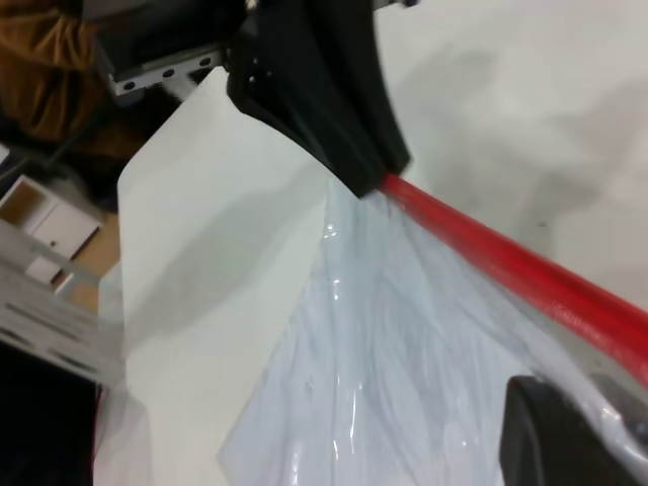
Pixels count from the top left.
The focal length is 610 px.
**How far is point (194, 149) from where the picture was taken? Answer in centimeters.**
69.6 centimeters

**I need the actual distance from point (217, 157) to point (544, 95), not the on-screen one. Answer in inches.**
14.5 inches

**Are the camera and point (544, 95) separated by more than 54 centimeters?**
no

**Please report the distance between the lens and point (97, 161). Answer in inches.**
80.6 inches

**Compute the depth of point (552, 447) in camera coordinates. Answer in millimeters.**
95 millimeters

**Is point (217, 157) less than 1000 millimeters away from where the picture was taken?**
yes

